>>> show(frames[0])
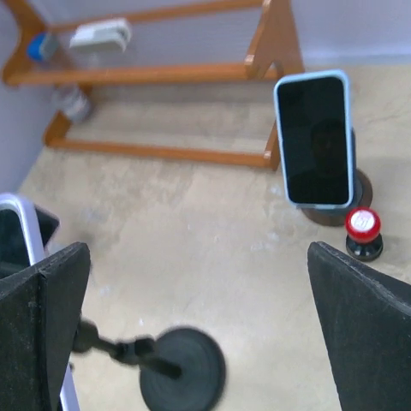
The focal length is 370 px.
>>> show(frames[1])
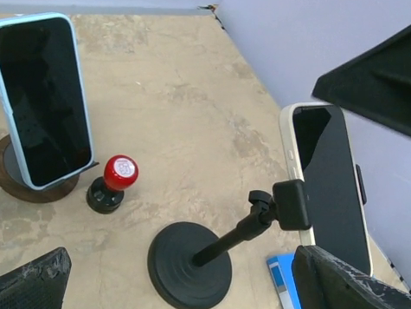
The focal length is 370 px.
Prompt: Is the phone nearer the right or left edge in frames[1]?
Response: Left.

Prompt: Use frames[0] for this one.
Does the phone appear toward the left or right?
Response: Right.

